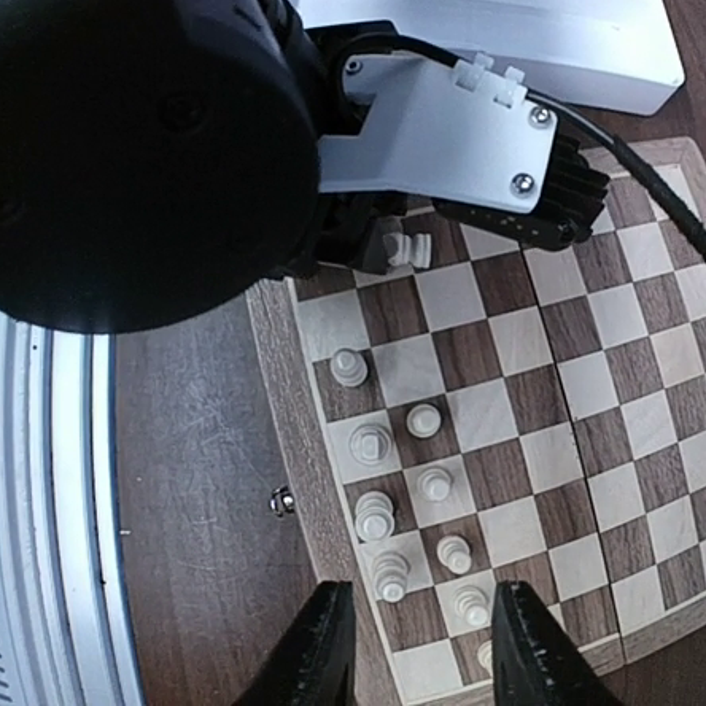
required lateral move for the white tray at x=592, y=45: Right
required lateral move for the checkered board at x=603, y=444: Right
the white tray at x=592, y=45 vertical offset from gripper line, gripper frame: Up: 13.1 cm
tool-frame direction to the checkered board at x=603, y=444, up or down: Down
